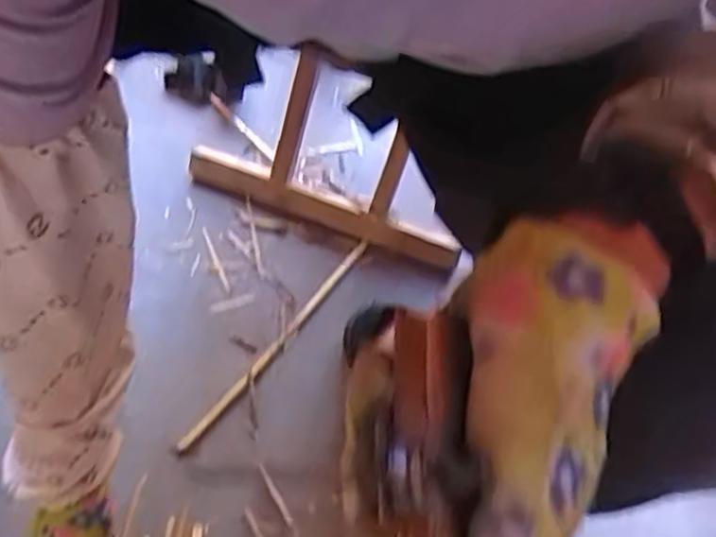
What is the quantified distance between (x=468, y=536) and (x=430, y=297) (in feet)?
1.847

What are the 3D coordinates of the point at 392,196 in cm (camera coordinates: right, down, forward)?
(3.7, -7.6, 77.1)

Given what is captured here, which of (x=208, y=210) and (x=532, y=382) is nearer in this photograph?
(x=532, y=382)

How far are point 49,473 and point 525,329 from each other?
37.1 centimetres

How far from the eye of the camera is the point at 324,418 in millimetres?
720

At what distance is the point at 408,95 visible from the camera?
18.83 inches

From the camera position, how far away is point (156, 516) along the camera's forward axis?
0.659m

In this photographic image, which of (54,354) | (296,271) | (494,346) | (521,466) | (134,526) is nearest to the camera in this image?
(521,466)

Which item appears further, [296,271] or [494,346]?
[296,271]

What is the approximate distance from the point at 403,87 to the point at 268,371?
1.186 ft

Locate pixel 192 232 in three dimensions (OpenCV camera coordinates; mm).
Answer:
(-178, -39, 785)

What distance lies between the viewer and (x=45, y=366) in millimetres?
430

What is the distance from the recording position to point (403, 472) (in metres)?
0.203

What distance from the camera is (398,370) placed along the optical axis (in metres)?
0.235

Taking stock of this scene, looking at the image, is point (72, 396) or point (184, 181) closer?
point (72, 396)

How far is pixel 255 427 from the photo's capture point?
71.3 cm

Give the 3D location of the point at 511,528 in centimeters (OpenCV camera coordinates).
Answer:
(4.2, 7.2, 20.2)

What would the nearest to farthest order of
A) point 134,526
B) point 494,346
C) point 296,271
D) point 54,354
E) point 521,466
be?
1. point 521,466
2. point 494,346
3. point 54,354
4. point 134,526
5. point 296,271

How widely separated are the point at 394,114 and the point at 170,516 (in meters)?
0.421

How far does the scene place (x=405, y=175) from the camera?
0.765 meters

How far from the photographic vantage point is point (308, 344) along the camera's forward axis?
75.1cm

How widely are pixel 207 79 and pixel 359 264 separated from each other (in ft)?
0.926

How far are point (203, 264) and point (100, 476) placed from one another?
0.311 m
